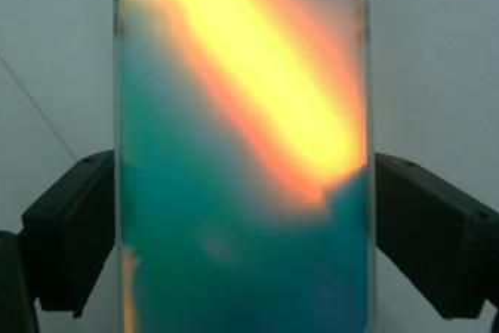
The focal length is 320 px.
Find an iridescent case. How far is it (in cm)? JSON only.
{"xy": [245, 199], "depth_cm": 7.9}
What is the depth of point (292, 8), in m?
0.082
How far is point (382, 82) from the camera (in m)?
0.142
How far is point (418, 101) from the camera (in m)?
0.138
